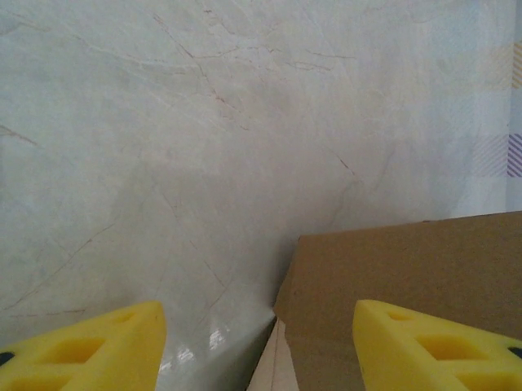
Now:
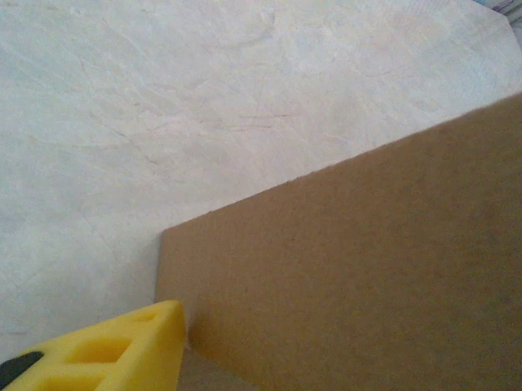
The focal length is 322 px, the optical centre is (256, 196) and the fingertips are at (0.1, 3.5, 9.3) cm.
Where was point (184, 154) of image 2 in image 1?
[252, 92]
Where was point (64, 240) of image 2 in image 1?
[122, 197]
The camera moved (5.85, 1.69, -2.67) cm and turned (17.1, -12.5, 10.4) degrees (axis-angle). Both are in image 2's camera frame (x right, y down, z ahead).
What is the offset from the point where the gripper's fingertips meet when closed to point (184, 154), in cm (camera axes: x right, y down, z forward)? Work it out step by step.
Same point in image 1: (252, 92)
Lens distortion: small
Without the rotation = (252, 92) rotated by (-17.1, 12.5, -10.4) degrees = (312, 187)
Shift in x = 312 − 184 = 128 px
Pixels from centre = 312 − 256 = 56 px
Depth = (focal length × move right − pixels from centre × move ahead) ÷ shift = (322 × 5.85 − 56 × (-2.67)) ÷ 128 = (1883.7 − (-149.52)) ÷ 128 = 2033.22 ÷ 128 = 15.9 cm
Right of the camera = (x − centre x) × depth ÷ focal length = (184 − 256) × 15.9 ÷ 322 = -3.6 cm
Down from the camera = (y − centre y) × depth ÷ focal length = (154 − 196) × 15.9 ÷ 322 = -2.1 cm
Offset = (right, down, depth) − fingertips = (-3.6, -2.1, 15.9) − (0.1, 3.5, 9.3) = (-3.7, -5.6, 6.6) cm
If I closed now, would that point be between the fingertips? no
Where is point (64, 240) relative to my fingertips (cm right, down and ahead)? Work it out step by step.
Same point in image 1: (122, 197)
Lens distortion: small
Without the rotation = (122, 197) rotated by (-17.1, 12.5, -10.4) degrees = (205, 311)
Shift in x = 205 − 64 = 141 px
Pixels from centre = 205 − 256 = -51 px
Depth = (focal length × move right − pixels from centre × move ahead) ÷ shift = (322 × 5.85 − (-51) × (-2.67)) ÷ 141 = (1883.7 − 136.17) ÷ 141 = 1747.53 ÷ 141 = 12.4 cm
Right of the camera = (x − centre x) × depth ÷ focal length = (64 − 256) × 12.4 ÷ 322 = -7.4 cm
Down from the camera = (y − centre y) × depth ÷ focal length = (240 − 196) × 12.4 ÷ 322 = 1.7 cm
Offset = (right, down, depth) − fingertips = (-7.4, 1.7, 12.4) − (0.1, 3.5, 9.3) = (-7.5, -1.8, 3.1) cm
If I closed now, would that point be between the fingertips? no
